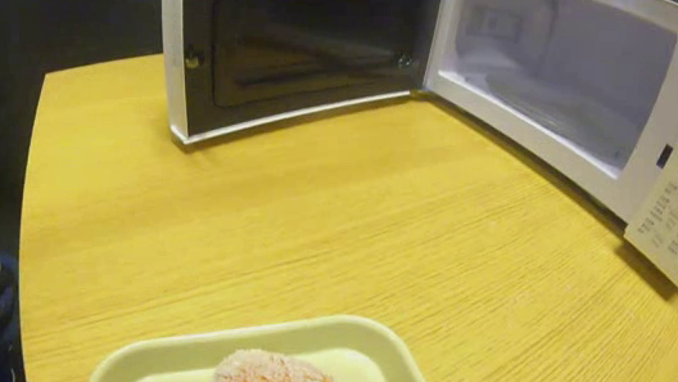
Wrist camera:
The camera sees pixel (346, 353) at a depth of 19.6 cm.
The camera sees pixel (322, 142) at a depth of 37.5 cm.
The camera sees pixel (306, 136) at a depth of 38.0 cm.
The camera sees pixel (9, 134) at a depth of 80.1 cm.
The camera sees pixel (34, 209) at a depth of 25.3 cm.
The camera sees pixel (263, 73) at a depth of 33.8 cm.
